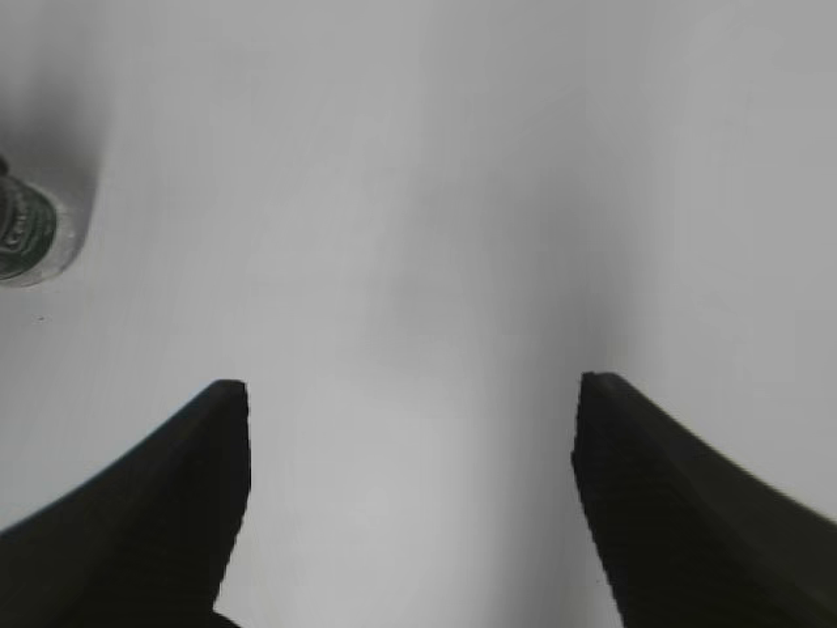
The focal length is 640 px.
Right now, the bottle at (39,236) is 10.7 inches from the gripper tips.
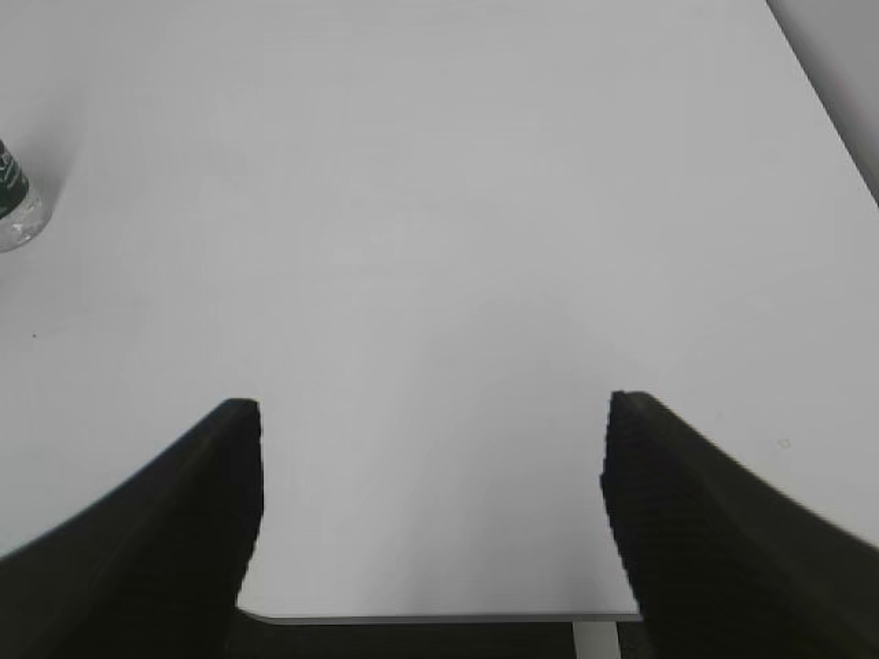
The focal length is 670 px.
Right now, the bottle at (22,209) is 16.4 inches from the gripper tips.
